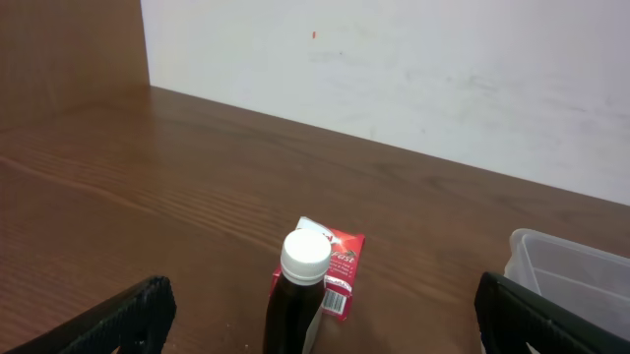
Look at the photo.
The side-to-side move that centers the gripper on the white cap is 0.6 centimetres to the left.
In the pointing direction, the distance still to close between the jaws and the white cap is 7.8 centimetres.
